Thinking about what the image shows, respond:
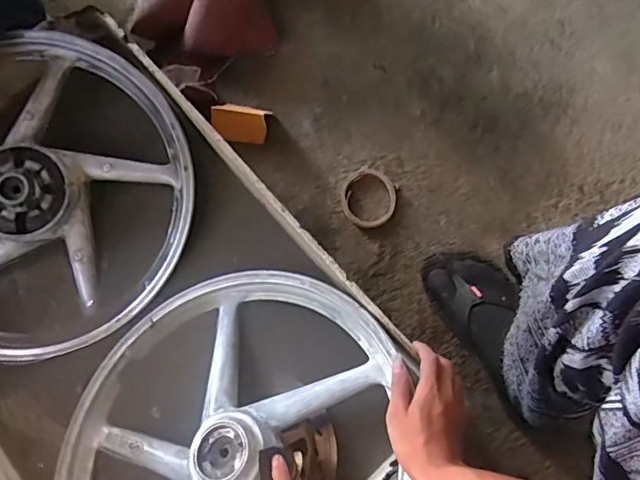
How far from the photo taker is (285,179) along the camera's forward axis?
789 mm

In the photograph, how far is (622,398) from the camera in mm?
309

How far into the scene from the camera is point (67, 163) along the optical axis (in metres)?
0.718

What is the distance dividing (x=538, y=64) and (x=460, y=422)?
58.1 centimetres

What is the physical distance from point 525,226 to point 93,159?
0.628 m

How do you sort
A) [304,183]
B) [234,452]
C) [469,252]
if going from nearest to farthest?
[234,452]
[469,252]
[304,183]

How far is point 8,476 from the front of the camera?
64.4 cm

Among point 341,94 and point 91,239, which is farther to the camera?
point 341,94

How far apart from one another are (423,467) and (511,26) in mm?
699

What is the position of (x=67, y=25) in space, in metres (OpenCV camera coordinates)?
(-0.380, -0.324, 0.784)

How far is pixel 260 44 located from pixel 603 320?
676 millimetres

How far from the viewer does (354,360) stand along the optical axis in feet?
2.175

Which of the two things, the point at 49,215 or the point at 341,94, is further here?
the point at 341,94

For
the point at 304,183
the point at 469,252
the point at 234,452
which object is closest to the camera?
the point at 234,452

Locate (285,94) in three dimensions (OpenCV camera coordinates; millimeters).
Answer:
(-55, -238, 830)

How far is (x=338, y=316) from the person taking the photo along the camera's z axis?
62.7cm

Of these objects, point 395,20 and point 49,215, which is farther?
point 395,20

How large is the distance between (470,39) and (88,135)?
704mm

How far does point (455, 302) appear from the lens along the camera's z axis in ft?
2.160

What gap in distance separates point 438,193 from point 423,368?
305mm

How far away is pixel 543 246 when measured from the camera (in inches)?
18.48

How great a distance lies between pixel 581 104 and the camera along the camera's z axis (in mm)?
755

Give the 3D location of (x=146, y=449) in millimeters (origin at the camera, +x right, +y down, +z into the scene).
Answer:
(-210, 255, 626)
